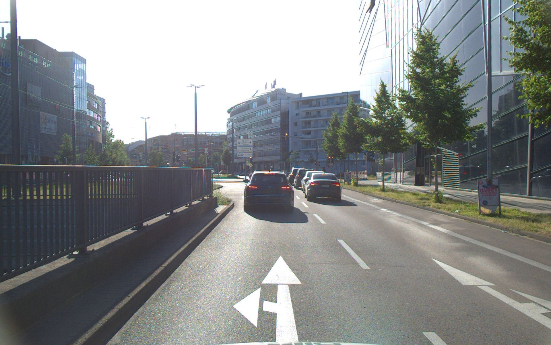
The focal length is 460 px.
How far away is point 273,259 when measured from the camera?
8.10 metres

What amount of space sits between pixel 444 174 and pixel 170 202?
84.5 ft

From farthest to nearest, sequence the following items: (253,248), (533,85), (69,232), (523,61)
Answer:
(533,85), (523,61), (253,248), (69,232)

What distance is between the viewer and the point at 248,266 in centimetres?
745

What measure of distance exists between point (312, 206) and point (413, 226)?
23.3ft

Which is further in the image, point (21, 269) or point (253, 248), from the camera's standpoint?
point (253, 248)

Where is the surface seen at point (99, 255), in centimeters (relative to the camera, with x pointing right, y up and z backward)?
(-217, -98, -556)

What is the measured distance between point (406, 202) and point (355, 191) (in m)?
12.6

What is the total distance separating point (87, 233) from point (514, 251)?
797cm

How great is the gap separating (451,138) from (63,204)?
17660 mm

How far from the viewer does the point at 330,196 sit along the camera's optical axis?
23121mm

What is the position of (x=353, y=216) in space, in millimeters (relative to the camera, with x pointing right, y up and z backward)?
(2515, -1515, -15743)

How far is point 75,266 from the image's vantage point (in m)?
4.97

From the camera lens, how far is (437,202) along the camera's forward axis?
20.6 metres

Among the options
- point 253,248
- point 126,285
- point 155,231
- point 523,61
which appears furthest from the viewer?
point 523,61

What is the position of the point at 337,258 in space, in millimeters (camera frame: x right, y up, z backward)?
(1016, -1498, -8193)

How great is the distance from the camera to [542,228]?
11.9 m

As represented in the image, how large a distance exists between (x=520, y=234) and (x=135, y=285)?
390 inches

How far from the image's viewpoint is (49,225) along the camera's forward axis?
14.9ft

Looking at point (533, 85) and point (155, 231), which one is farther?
point (533, 85)

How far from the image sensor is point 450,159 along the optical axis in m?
31.0

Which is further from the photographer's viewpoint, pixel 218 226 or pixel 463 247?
pixel 218 226

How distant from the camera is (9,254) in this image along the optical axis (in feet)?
12.8
